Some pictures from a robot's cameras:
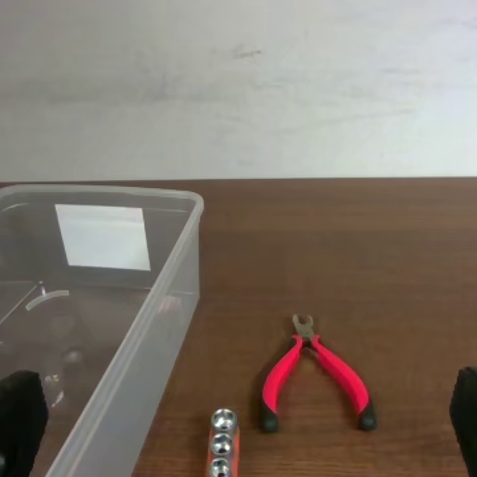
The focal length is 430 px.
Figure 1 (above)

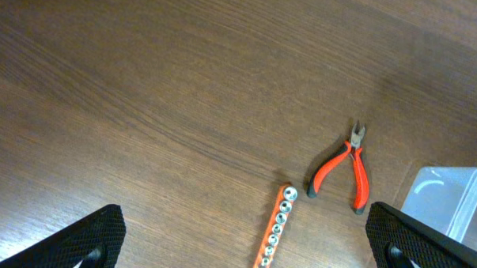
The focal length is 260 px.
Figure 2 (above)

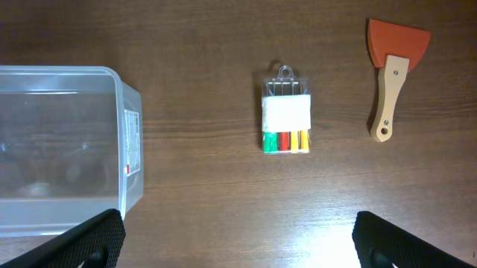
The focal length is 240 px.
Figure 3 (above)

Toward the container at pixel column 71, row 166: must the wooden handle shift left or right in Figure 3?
left
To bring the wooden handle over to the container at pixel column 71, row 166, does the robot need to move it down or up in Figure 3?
down
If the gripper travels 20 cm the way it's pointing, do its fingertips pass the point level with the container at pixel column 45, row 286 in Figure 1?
no
